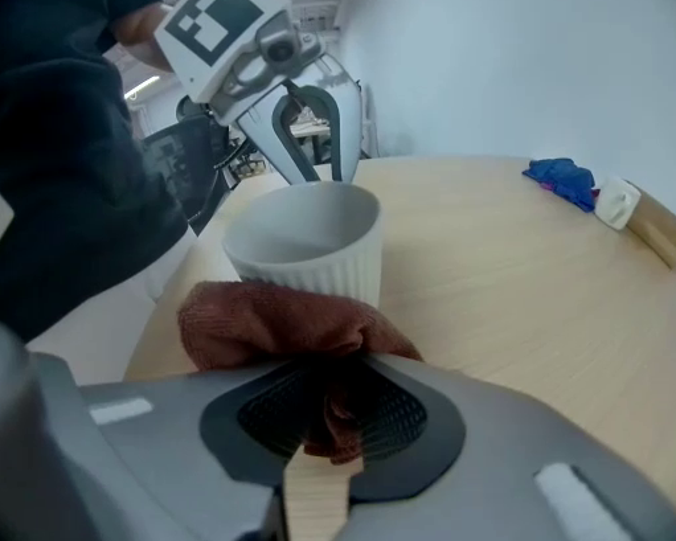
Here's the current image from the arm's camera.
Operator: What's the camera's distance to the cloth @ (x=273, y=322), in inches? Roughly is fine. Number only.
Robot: 4
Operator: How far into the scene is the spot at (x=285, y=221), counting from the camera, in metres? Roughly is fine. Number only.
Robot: 0.13
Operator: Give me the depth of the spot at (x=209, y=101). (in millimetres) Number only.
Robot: 109
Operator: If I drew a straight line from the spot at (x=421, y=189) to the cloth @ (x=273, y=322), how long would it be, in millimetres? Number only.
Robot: 350
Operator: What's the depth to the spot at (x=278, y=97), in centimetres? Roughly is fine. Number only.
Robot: 12
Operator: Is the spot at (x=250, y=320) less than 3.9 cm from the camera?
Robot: no
